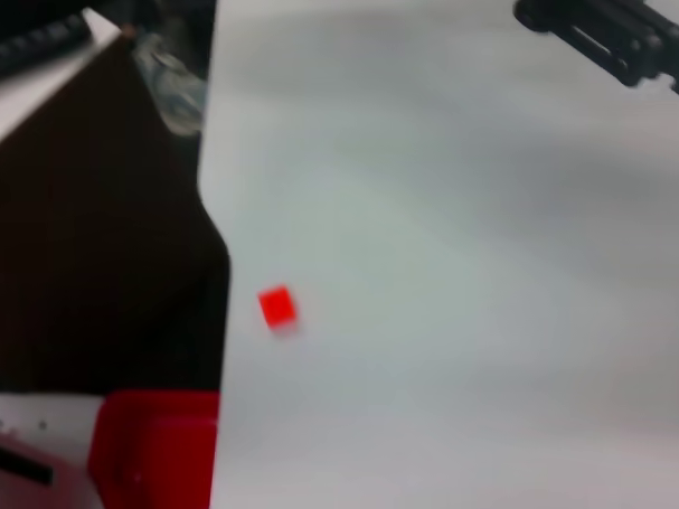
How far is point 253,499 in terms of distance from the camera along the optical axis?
31.8cm

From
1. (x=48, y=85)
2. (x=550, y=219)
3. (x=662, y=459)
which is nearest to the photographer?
(x=662, y=459)

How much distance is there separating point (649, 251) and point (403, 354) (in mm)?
142

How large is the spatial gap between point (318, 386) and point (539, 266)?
133 mm

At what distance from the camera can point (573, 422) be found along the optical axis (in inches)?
12.73

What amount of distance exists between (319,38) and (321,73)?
2.9 cm

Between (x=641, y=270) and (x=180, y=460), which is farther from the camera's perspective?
(x=180, y=460)

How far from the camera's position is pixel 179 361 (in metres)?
1.058

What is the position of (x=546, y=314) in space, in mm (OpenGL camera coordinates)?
(106, -31, -348)

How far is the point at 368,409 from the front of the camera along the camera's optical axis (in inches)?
13.10

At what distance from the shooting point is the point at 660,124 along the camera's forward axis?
39.5cm

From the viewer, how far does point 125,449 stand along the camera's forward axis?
2.601ft

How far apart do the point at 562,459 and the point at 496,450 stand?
0.030 meters

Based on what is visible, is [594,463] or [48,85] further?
[48,85]

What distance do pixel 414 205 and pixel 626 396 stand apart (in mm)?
146

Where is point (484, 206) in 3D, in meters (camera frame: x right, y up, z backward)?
(0.081, 0.027, -0.379)

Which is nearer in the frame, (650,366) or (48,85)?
(650,366)

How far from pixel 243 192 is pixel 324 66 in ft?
0.338

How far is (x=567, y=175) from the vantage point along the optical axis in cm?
38.5

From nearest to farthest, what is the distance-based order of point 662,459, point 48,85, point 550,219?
1. point 662,459
2. point 550,219
3. point 48,85

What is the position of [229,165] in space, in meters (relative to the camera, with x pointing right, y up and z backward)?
(-0.065, 0.053, -0.404)

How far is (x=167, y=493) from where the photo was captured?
0.767 meters

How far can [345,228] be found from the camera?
380mm
